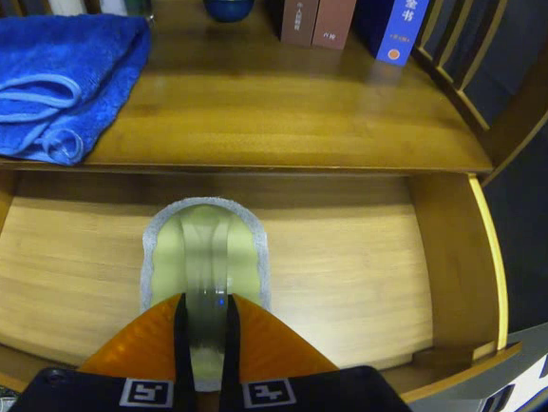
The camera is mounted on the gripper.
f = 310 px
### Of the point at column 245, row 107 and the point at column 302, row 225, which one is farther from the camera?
The point at column 302, row 225 is the more distant one.

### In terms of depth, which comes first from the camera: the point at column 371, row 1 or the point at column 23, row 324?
The point at column 23, row 324 sits closer.

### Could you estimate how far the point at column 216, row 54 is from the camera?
0.283 m, roughly.

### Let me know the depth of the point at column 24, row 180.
Its depth is about 0.291 m.

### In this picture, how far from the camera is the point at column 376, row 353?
0.271 m.

